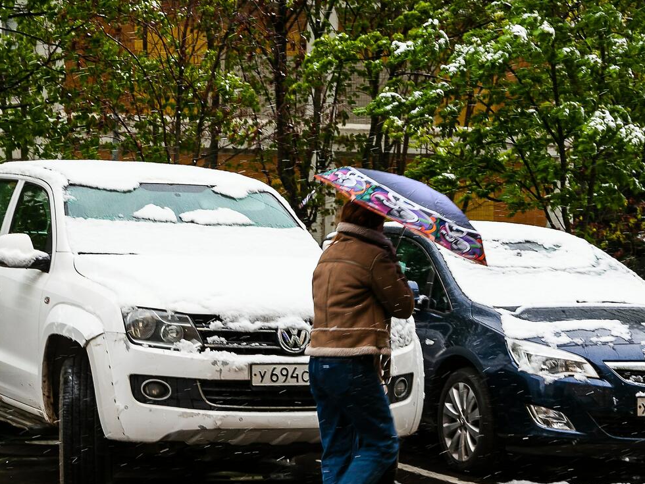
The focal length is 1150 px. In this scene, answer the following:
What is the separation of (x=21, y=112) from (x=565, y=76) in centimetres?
872

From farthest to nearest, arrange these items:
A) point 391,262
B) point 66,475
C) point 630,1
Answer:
point 630,1 → point 66,475 → point 391,262

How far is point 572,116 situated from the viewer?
37.7 ft

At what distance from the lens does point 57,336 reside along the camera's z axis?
6361 millimetres

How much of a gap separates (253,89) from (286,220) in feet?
30.9

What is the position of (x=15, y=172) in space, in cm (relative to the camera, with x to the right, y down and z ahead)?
(-210, -48, 783)

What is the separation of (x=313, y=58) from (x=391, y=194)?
10798mm

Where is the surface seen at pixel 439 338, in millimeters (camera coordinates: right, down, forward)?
(809, 670, 7942)

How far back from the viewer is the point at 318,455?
26.4 ft

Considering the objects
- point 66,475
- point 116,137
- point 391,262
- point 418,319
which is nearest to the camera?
point 391,262

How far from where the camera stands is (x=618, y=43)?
11.7m

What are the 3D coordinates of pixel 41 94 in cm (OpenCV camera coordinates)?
(-429, -225, 1748)

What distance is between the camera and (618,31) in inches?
476

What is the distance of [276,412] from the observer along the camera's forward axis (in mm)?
5865

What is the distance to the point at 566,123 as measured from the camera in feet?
38.5

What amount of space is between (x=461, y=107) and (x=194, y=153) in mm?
3922

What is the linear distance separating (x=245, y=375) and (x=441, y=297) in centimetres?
272

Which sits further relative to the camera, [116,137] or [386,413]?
[116,137]

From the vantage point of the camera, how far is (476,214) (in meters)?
26.3

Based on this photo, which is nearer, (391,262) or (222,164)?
(391,262)

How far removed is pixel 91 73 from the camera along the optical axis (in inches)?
648

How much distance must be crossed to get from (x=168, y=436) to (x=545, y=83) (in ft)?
25.5

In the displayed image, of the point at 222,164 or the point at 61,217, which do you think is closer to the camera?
the point at 61,217
